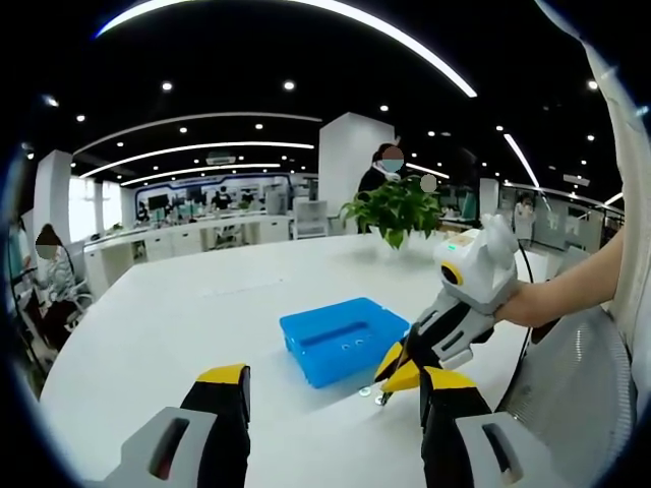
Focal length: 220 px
point (267, 250) depth from viewpoint:
976 millimetres
Euclidean distance point (373, 124) to point (315, 260):
3347 millimetres
distance camera to point (324, 167):
3630 millimetres
point (191, 146) observed depth:
3350 millimetres
point (413, 383) observed depth:
175 millimetres
